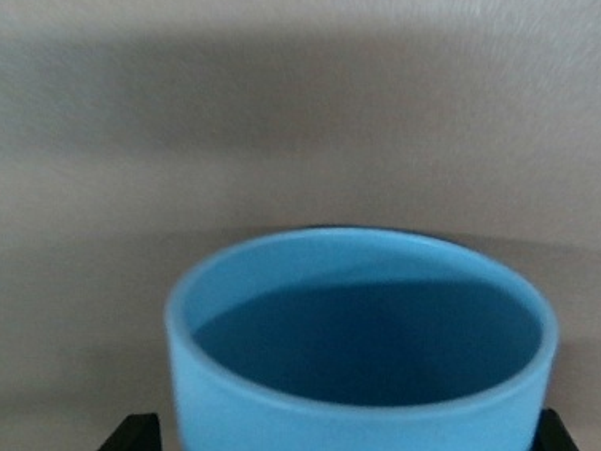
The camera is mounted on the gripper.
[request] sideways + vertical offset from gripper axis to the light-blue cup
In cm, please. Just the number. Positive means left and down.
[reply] -0.4, -1.3
